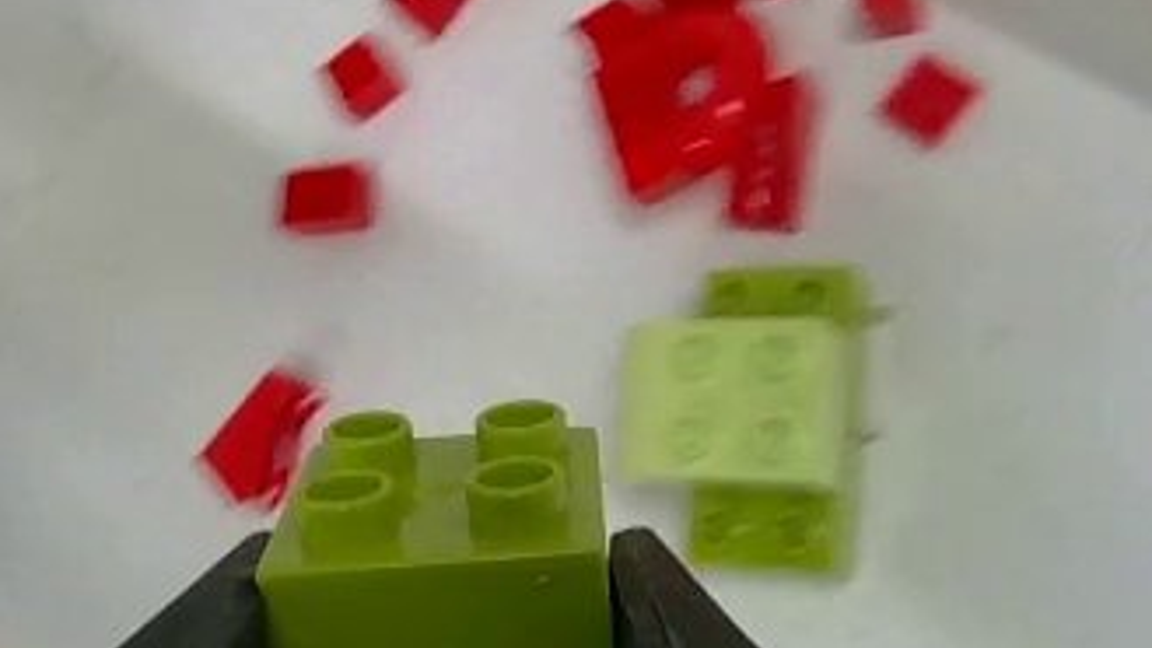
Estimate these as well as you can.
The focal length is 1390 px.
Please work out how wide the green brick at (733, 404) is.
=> 4.3 centimetres, roughly.
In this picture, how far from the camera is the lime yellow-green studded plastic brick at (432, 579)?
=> Around 12.3 centimetres.
